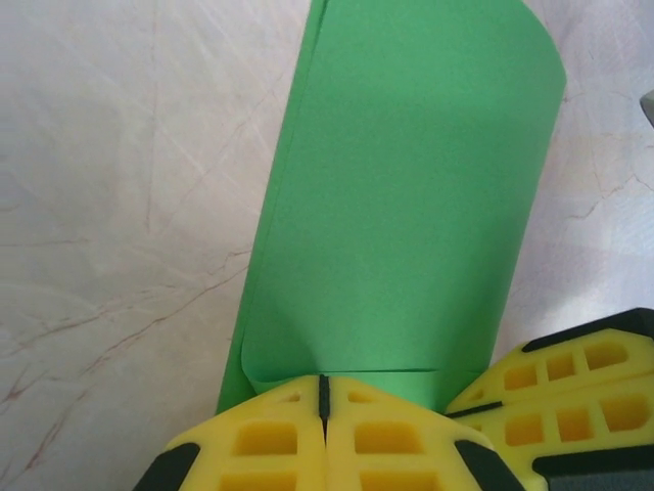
the surface at (x=453, y=119) → the green paper at pixel (x=409, y=205) length: 1 inch.
the green paper at pixel (x=409, y=205) or the surface at (x=586, y=310) farther away: The surface at (x=586, y=310).
the surface at (x=453, y=119) camera range: 4 inches.
the surface at (x=580, y=35) distance from viewpoint: 6 inches.
